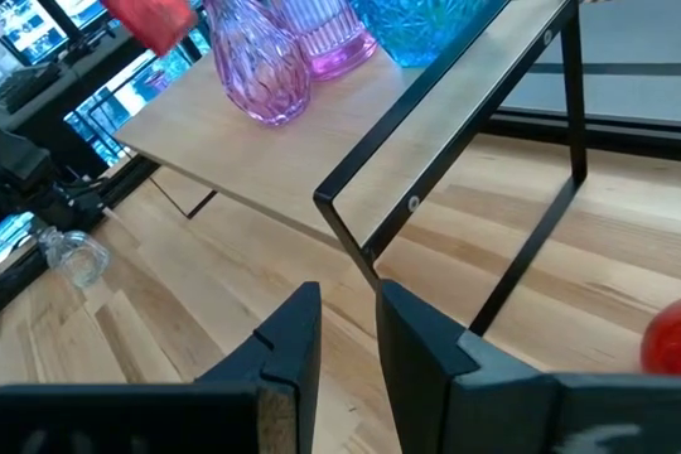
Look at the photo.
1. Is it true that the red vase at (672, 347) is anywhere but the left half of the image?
yes
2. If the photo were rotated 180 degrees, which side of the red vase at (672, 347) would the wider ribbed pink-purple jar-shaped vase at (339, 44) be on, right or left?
right
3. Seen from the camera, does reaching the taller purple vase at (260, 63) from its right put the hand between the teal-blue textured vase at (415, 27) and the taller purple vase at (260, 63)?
yes
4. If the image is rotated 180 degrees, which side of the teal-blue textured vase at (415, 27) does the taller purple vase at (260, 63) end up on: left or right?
right
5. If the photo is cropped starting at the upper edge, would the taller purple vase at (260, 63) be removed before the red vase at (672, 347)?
yes
